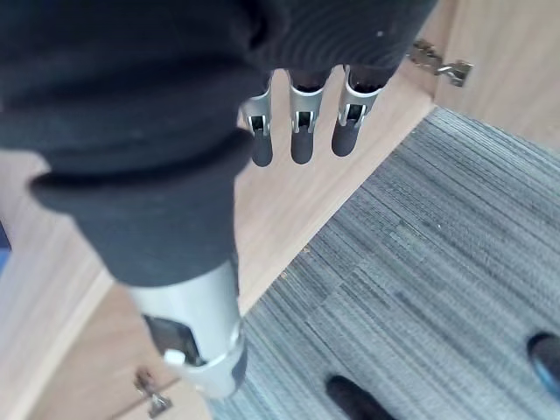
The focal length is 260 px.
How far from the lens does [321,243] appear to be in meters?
0.621

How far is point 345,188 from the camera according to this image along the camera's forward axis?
0.563 metres

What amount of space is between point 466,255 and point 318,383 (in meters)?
0.414

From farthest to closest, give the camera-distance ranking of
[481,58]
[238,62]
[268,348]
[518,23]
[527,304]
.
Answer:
[268,348], [527,304], [481,58], [518,23], [238,62]

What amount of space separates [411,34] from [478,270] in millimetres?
563

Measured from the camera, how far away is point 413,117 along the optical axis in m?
0.518

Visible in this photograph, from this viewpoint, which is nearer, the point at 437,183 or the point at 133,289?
the point at 133,289

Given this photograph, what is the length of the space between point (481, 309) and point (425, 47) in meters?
0.458

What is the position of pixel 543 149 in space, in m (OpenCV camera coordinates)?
(0.484, -0.127, 0.465)

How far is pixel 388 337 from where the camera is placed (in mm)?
548

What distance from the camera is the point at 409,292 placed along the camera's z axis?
1.764ft

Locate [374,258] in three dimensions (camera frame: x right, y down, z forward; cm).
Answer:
(22.0, 8.2, 57.0)

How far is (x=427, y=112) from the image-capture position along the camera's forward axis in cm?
52.3

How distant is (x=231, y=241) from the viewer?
0.266 ft

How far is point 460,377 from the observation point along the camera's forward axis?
0.490 meters

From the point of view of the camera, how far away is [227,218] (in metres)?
0.073

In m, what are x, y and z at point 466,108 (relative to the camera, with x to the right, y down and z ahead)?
(0.336, -0.195, 0.456)

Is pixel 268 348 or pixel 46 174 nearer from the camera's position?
pixel 46 174

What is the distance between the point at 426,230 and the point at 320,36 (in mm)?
561

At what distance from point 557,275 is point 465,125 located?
31.1cm

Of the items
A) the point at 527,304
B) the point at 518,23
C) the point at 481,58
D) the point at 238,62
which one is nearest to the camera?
the point at 238,62

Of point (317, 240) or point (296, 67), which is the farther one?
point (317, 240)

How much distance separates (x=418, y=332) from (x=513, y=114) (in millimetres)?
415
